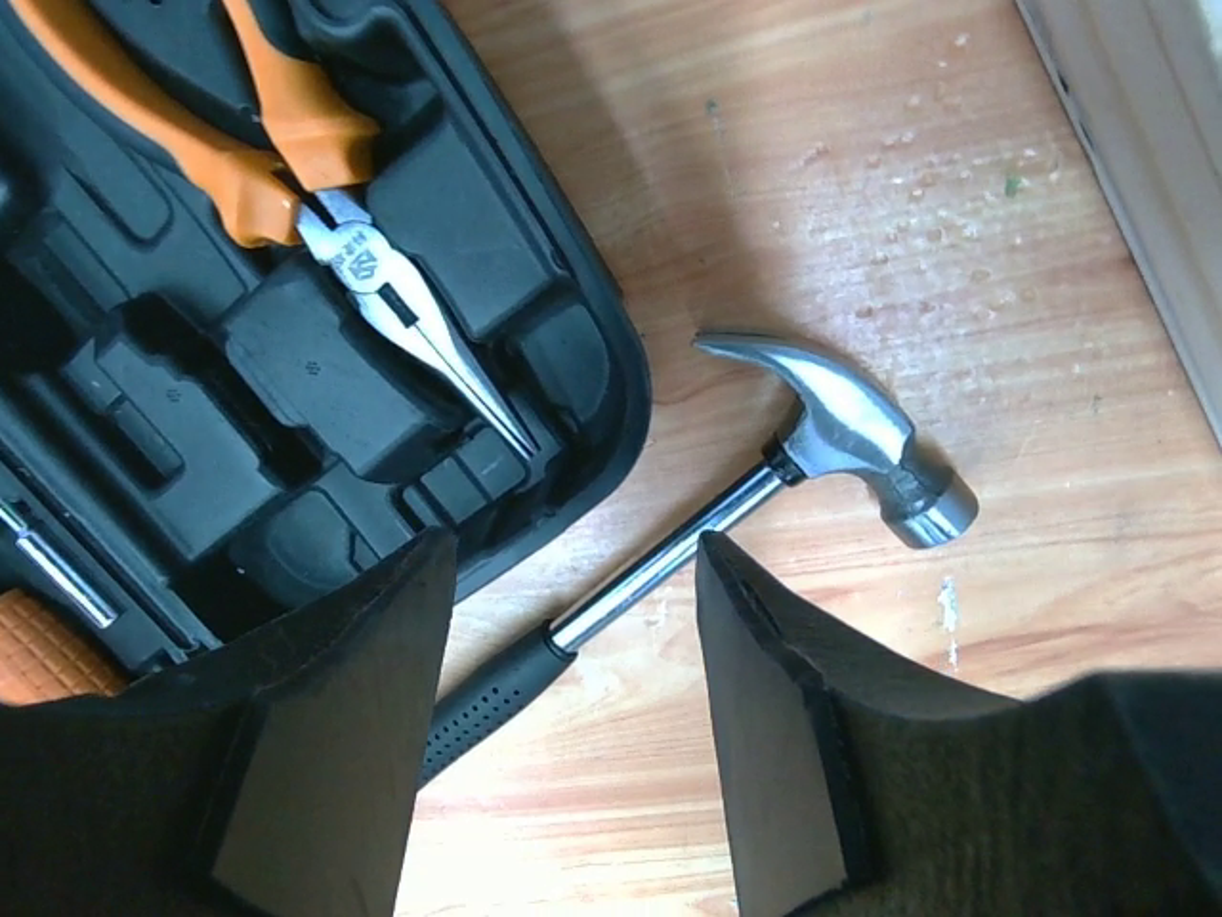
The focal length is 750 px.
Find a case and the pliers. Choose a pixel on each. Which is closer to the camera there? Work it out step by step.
Case: pixel (222, 447), depth: about 18.1 cm
Pliers: pixel (287, 195), depth: about 15.9 cm
Comparison: 15.9 < 18.1
Answer: pliers
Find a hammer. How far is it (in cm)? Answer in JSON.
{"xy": [846, 428], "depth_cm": 16.6}
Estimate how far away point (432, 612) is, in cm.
13.2
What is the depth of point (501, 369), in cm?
17.9
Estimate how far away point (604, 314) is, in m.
0.149
